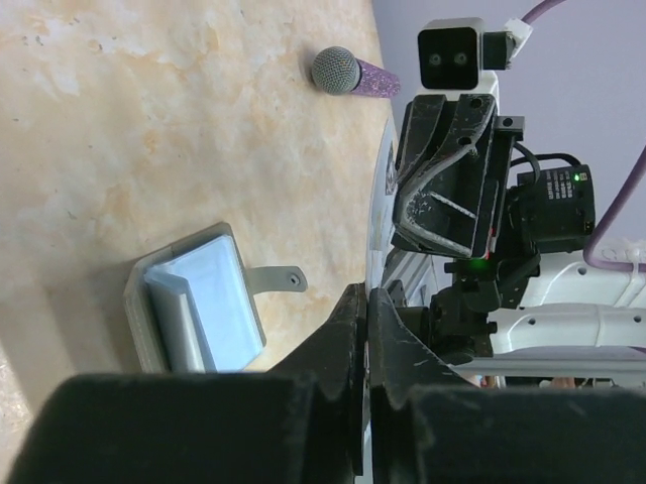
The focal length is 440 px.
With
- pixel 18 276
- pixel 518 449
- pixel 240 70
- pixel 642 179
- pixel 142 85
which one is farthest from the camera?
pixel 642 179

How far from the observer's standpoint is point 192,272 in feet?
0.95

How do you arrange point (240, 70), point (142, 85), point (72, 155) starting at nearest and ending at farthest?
point (72, 155) < point (142, 85) < point (240, 70)

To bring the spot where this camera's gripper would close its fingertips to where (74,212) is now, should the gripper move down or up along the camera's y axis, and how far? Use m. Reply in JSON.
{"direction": "up", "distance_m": 0.035}

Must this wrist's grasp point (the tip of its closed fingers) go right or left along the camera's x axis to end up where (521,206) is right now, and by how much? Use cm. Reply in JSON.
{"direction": "right", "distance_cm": 13.7}

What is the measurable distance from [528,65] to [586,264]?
433mm

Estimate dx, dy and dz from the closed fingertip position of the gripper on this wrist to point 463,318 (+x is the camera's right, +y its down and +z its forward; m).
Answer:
(0.147, 0.068, 0.336)

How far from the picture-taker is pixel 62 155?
235 millimetres

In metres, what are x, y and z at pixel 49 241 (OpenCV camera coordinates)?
(-0.133, 0.000, 0.226)

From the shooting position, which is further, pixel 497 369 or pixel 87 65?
pixel 497 369

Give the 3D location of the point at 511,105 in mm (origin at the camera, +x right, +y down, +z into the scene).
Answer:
(309, -224, 685)

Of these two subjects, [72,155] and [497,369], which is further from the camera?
[497,369]

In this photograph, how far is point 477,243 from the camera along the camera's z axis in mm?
253

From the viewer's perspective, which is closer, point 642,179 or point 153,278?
point 153,278

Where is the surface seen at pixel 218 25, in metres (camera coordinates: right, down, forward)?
(-0.082, -0.172, 0.353)

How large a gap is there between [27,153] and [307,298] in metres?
0.27

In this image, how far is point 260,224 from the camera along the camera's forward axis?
0.38 m

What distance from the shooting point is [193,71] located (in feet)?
1.06

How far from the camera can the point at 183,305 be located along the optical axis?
0.808 ft

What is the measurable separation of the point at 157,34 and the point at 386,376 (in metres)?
0.30

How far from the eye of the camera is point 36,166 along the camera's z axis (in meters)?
0.22

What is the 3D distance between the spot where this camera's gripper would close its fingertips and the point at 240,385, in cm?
11.6

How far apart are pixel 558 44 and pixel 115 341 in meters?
0.70

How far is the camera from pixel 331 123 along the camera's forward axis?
516mm

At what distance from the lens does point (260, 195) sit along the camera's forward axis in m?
0.38

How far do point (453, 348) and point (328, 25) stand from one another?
41.6 centimetres

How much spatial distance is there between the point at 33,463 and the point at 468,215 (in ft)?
0.80
